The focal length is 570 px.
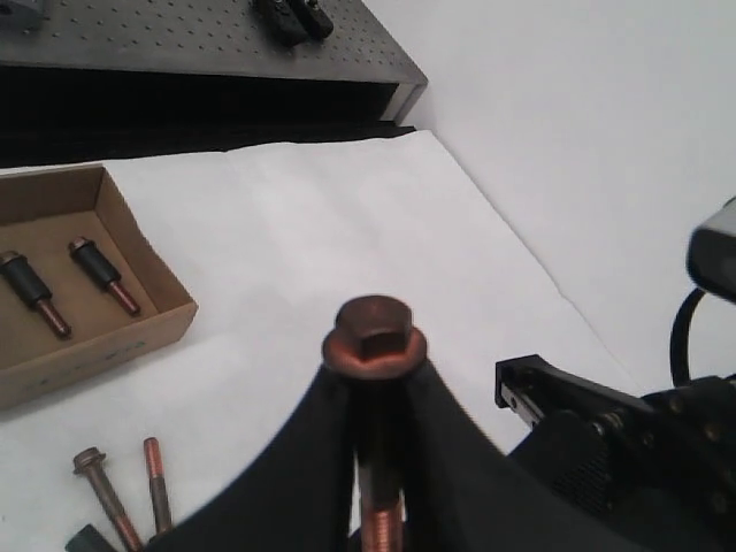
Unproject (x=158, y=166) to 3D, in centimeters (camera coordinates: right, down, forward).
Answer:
(-19.7, -8.0, 53.3)

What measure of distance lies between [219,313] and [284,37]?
1.179 ft

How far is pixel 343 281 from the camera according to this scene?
0.56 meters

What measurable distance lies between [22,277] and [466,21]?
61.6 cm

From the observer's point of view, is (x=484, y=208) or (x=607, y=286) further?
(x=484, y=208)

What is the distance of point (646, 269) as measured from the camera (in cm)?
66.5

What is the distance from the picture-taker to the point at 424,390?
0.328 ft

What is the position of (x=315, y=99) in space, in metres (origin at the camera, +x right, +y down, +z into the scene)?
(-0.065, -0.188, 0.704)

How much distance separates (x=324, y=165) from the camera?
664 millimetres

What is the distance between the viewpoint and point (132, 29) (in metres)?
0.54

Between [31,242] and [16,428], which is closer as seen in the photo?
[16,428]

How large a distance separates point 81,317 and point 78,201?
10.0cm

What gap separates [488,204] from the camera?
2.589 feet

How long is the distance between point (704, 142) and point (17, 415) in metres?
0.65

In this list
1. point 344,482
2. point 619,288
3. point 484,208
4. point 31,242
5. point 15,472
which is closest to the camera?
point 344,482

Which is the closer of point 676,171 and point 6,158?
point 6,158

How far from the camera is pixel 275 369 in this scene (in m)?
0.46

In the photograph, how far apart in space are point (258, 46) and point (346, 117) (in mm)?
170

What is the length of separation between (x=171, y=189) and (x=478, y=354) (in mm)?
348

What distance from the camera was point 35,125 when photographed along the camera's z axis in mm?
496

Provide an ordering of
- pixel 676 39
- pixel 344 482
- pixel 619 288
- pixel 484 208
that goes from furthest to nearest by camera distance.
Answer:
1. pixel 484 208
2. pixel 619 288
3. pixel 676 39
4. pixel 344 482

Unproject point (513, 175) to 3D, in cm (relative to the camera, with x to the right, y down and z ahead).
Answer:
(19.4, -10.1, 76.0)

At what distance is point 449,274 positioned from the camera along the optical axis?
0.66 meters
